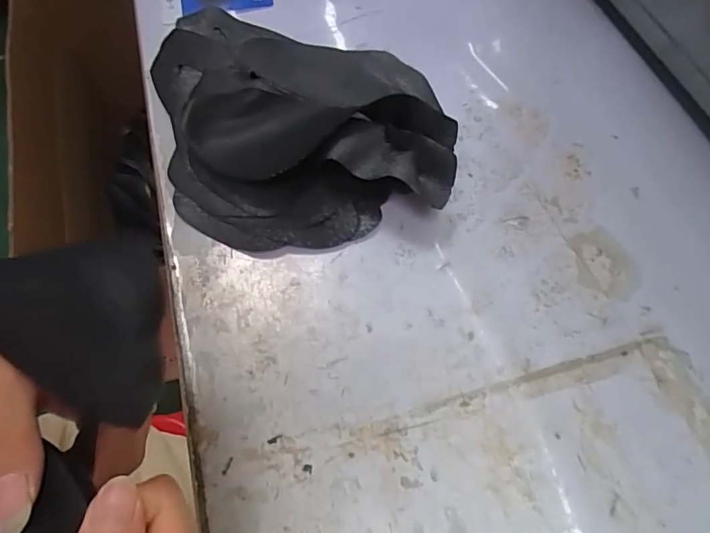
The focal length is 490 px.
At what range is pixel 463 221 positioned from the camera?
40.5 centimetres

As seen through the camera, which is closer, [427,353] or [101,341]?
[101,341]

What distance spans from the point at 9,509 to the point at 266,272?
223 mm

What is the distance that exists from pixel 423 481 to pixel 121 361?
20.2 centimetres

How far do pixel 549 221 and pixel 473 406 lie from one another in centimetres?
16.3

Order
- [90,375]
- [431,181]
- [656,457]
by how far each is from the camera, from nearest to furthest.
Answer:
[90,375], [656,457], [431,181]

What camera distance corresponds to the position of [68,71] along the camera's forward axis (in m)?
1.081

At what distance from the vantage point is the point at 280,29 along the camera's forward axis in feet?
1.680

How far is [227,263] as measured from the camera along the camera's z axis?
388 millimetres

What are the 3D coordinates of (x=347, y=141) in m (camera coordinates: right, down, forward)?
(-0.006, -0.098, 0.379)

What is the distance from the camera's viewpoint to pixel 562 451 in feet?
1.069

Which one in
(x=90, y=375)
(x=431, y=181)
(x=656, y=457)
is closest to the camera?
(x=90, y=375)

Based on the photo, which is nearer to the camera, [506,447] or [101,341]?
[101,341]

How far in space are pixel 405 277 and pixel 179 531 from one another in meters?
0.235

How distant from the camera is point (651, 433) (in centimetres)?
33.2

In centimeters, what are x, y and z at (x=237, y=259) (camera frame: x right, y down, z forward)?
(-9.5, -0.6, 38.9)

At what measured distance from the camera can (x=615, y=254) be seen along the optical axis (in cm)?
38.7

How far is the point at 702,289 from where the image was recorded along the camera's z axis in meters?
0.371

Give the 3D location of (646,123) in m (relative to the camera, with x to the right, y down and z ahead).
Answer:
(0.254, -0.125, 0.436)

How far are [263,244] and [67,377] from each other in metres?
0.191

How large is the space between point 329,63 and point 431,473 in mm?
372

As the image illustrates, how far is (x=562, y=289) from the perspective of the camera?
1.233ft

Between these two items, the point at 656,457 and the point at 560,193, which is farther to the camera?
the point at 560,193
